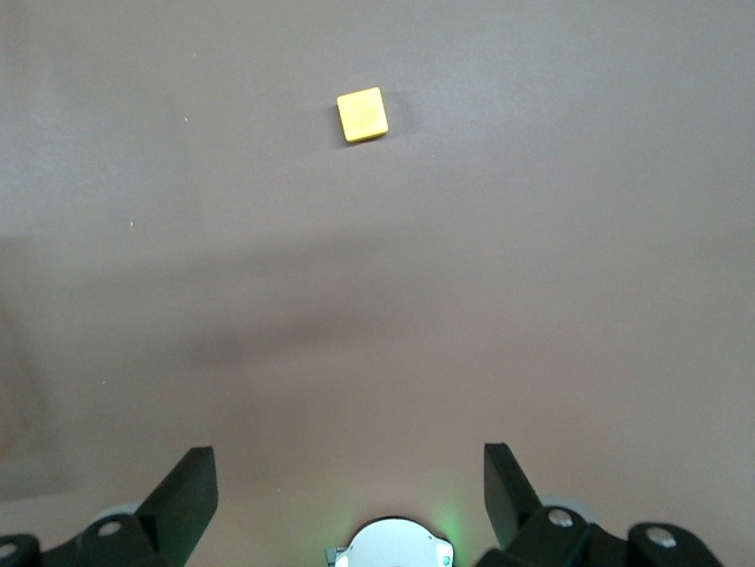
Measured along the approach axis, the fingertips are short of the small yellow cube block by 38.1 cm.
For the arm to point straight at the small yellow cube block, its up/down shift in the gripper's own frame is 21.4 cm up.
